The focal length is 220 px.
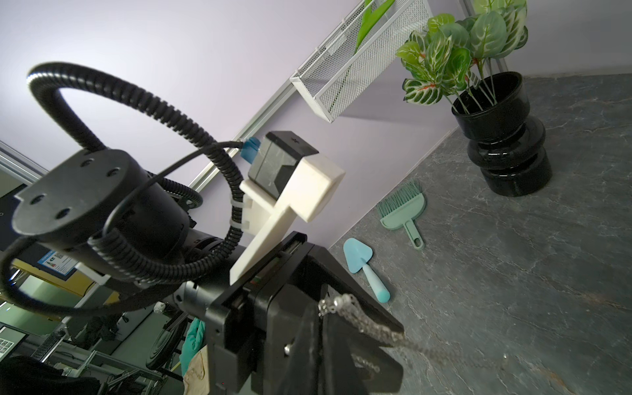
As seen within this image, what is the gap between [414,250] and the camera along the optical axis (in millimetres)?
460

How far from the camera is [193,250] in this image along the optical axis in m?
0.156

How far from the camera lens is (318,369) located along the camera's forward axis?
63mm

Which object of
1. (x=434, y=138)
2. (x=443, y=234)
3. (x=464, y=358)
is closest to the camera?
(x=464, y=358)

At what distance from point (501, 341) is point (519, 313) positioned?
4.1cm

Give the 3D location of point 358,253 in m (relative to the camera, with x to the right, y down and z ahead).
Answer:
(0.103, 0.142, 0.549)

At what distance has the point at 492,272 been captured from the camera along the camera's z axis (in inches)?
13.58

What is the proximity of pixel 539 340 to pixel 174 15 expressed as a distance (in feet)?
2.545

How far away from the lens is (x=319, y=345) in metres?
0.070

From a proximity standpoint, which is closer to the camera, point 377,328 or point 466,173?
point 377,328

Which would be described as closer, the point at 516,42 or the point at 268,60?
the point at 516,42

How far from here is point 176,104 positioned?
1.648 ft

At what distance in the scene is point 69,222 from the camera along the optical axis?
4.05 inches

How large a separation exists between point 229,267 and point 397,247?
0.426m

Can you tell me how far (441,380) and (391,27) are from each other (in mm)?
528

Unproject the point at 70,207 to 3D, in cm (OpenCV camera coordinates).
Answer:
(-12.0, 0.7, 10.7)

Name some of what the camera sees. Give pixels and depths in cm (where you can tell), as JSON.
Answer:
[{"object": "necklace", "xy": [362, 321]}, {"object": "teal brush", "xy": [403, 212], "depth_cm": 53.8}, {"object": "blue scoop", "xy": [357, 254], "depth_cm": 54.7}]

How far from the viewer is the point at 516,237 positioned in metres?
0.351
